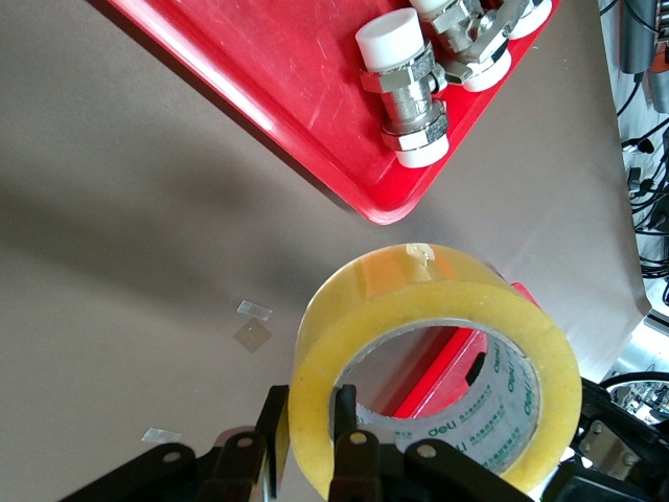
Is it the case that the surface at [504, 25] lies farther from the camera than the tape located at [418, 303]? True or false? True.
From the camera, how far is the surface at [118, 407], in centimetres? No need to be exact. I'd estimate 30 centimetres.
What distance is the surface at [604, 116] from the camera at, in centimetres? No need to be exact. About 52 centimetres.
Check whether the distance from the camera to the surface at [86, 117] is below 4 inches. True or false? False.
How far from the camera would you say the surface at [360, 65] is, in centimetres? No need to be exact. About 29 centimetres from the camera.
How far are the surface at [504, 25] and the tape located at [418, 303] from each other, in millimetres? Roughly 231 millimetres in a straight line.
